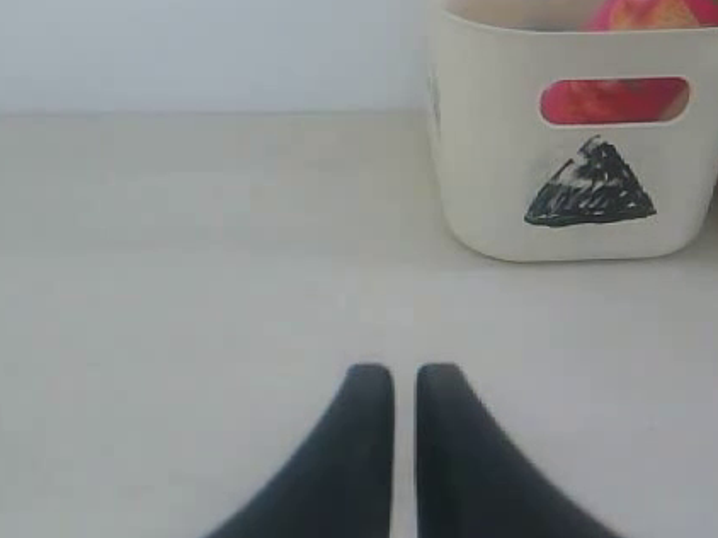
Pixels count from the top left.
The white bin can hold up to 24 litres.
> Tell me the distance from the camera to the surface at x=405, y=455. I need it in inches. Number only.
4.0
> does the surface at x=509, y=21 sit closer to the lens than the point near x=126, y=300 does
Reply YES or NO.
NO.
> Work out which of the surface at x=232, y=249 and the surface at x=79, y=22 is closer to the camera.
surface at x=232, y=249
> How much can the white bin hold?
Up to 24 litres.
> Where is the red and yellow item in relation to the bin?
Inside the bin.
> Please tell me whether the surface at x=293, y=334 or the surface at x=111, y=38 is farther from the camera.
surface at x=111, y=38
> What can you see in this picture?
A white bin with a black triangle on it, something red and yellow inside it, a pale surface, and two dark gripper fingers.
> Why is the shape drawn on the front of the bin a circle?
It's a triangle, not a circle.
